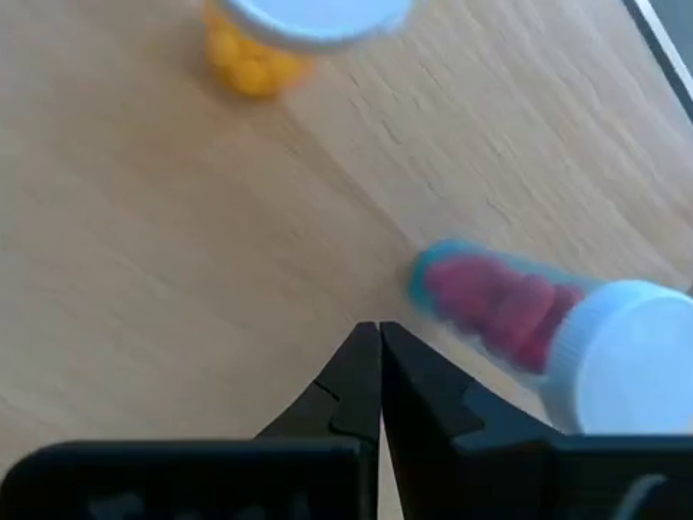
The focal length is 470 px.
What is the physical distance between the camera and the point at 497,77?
0.122 metres

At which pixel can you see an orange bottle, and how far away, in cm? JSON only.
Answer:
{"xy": [288, 35], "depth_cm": 4.7}

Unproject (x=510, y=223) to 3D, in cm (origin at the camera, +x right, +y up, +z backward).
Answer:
(4.6, 1.0, -13.1)

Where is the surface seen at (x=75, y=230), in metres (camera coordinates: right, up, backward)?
(-0.059, 0.006, -0.101)

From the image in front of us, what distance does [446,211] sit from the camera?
0.410 ft

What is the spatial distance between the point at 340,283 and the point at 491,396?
0.192 ft

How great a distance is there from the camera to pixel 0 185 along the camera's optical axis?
95 millimetres

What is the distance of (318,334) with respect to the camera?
122mm

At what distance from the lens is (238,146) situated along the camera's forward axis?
0.107 meters

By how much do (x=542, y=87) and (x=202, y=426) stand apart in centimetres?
12.6

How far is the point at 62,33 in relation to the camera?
0.093m

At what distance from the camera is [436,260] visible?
0.122 meters

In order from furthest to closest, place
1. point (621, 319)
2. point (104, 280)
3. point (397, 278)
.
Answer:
point (397, 278) → point (104, 280) → point (621, 319)

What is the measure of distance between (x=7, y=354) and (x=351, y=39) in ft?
0.334

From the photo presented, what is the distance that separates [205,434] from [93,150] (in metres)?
0.073

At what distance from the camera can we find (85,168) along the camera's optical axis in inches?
3.91

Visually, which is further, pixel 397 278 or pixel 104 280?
pixel 397 278

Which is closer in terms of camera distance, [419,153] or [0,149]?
[0,149]
